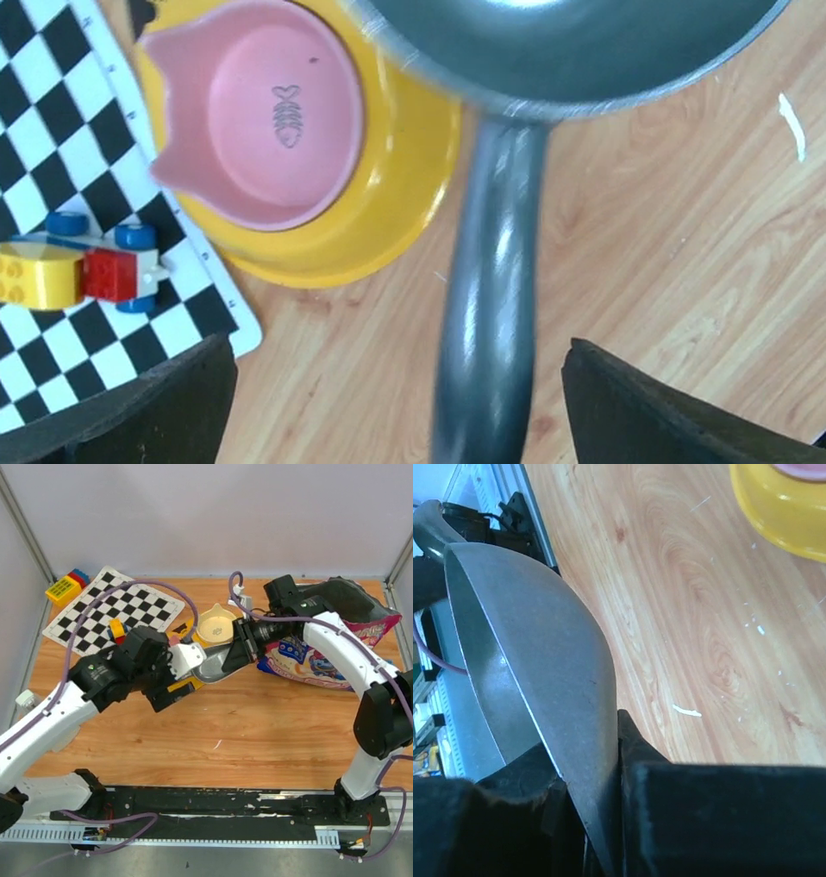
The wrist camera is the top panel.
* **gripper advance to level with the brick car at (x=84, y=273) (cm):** 15.9
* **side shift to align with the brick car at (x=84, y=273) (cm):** left by 21.0
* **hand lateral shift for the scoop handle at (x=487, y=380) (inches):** right by 0.6
